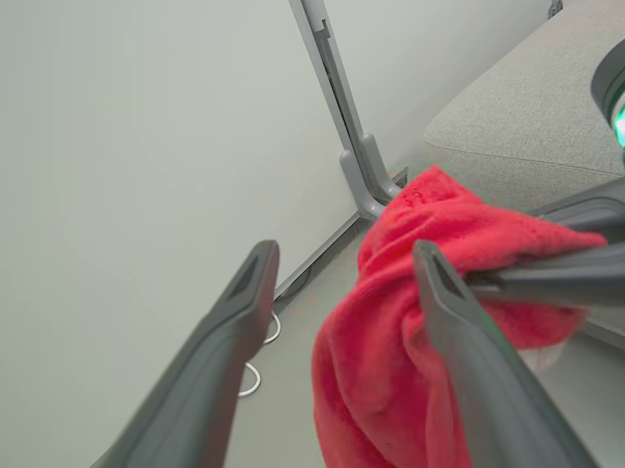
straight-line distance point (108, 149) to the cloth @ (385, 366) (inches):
21.9
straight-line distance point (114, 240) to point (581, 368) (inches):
29.6
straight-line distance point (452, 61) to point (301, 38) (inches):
20.8
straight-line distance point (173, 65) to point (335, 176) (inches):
15.5
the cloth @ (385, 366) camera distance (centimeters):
11.3
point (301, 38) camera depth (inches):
26.2
